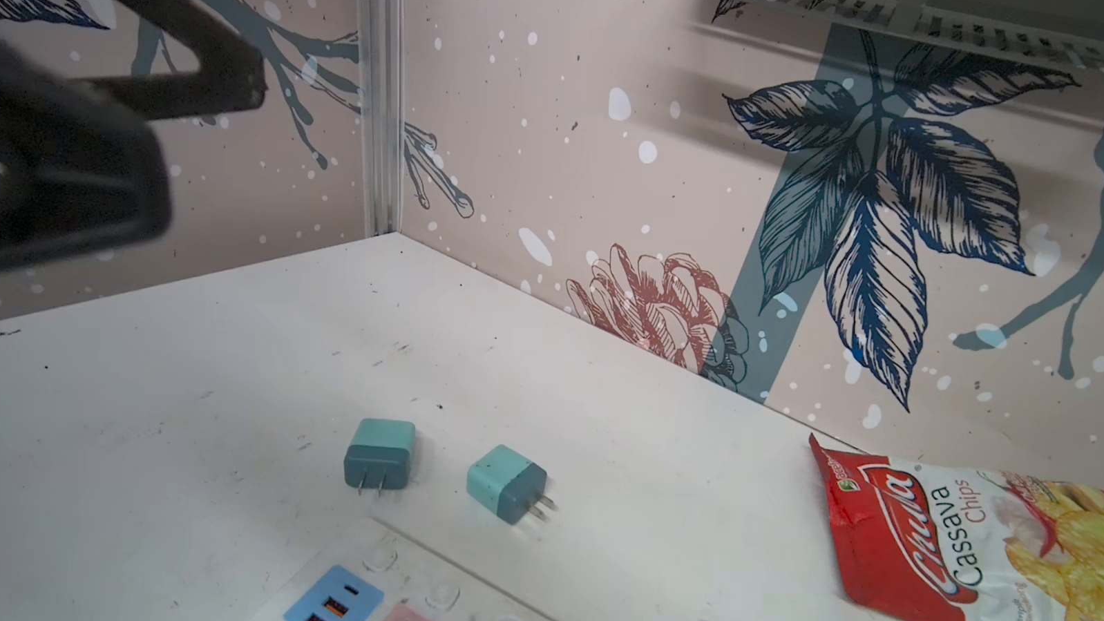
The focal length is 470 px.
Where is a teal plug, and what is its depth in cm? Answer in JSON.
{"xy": [506, 482], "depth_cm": 33.2}
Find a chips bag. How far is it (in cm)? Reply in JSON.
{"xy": [1035, 568], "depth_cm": 34.6}
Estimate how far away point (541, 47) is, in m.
0.57
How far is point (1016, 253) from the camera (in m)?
0.44
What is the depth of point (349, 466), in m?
0.32
